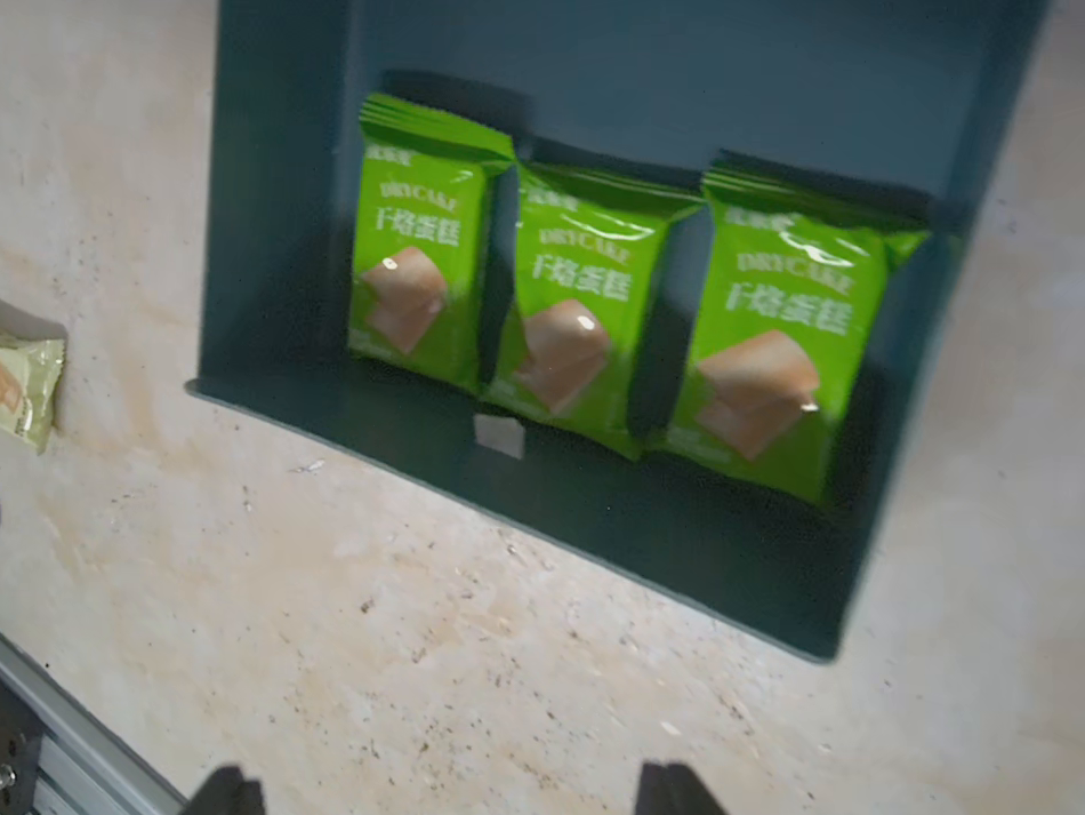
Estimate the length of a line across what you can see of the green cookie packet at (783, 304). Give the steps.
Actual span ≈ 7.0 cm
Opposite edges: (727, 474), (819, 196)
Span in pixels = √((819 − 727)² + (474 − 196)²) = 293 px
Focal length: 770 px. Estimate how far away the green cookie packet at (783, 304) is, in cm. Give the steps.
Distance from the camera = focal length × actual span / span in pixels = 770 × 7.0 / 293 = 18.4 cm
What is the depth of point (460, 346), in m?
0.232
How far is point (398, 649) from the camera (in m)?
0.299
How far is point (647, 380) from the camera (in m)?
0.220
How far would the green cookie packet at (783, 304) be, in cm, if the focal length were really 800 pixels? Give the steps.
Distance from the camera = focal length × actual span / span in pixels = 800 × 7.0 / 293 = 19.1 cm
